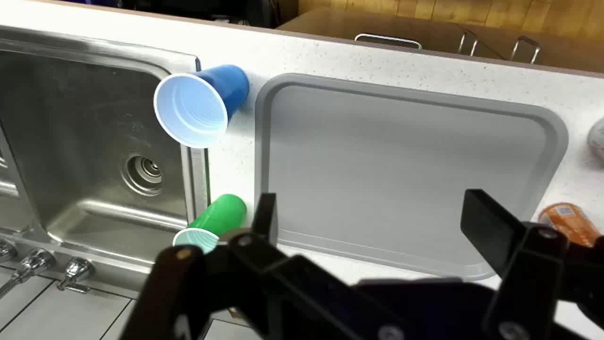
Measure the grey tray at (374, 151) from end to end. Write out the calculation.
Real size ≈ 41.4 cm
Edges: (256, 159), (540, 197)
Size in pixels = √((540 − 256)² + (197 − 159)²) = 287 px
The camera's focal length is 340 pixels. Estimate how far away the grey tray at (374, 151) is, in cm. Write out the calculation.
Depth = focal length × real size ÷ size in pixels = 340 × 41.4 ÷ 287 = 49.0 cm
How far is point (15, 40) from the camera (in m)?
0.54
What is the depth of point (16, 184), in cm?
72.6
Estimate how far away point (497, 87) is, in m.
0.44
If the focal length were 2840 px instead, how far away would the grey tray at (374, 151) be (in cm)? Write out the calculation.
Depth = focal length × real size ÷ size in pixels = 2840 × 41.4 ÷ 287 = 409.7 cm
